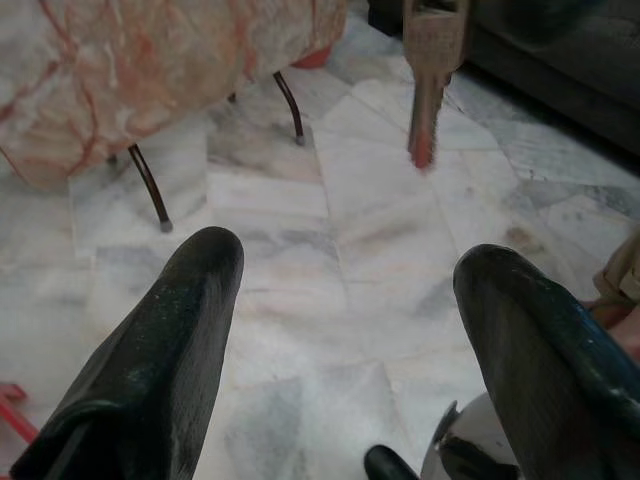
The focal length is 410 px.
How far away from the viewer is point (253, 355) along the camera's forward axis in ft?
2.673

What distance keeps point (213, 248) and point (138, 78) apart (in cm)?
74.7

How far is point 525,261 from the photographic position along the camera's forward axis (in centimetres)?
8.7

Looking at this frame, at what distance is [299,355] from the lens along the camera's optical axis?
0.830 meters

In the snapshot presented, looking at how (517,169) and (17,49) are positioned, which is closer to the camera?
(17,49)

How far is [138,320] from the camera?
0.209 ft

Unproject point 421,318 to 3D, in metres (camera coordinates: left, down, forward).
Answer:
(-0.220, 0.173, 0.922)

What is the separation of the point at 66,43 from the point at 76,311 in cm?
50.3

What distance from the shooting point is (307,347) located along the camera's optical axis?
0.842 metres

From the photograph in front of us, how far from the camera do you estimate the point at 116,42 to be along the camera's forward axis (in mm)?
640

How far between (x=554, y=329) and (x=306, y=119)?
4.032 feet

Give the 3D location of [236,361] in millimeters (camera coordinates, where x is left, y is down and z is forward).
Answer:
(175, 236, 803)

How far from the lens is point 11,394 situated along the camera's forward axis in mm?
696

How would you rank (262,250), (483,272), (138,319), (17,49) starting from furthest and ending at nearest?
1. (262,250)
2. (17,49)
3. (483,272)
4. (138,319)

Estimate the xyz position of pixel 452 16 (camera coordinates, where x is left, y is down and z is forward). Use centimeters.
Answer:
(-2.8, -4.9, 8.8)

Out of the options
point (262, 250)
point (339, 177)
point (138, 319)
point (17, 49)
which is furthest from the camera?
point (339, 177)

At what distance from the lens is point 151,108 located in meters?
0.761

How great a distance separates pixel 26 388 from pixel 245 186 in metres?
0.617

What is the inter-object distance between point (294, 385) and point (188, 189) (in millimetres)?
549

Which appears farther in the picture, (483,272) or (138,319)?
(483,272)

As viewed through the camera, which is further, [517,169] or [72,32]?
[517,169]

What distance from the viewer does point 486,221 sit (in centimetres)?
112.2

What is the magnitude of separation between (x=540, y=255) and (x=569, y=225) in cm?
17.5
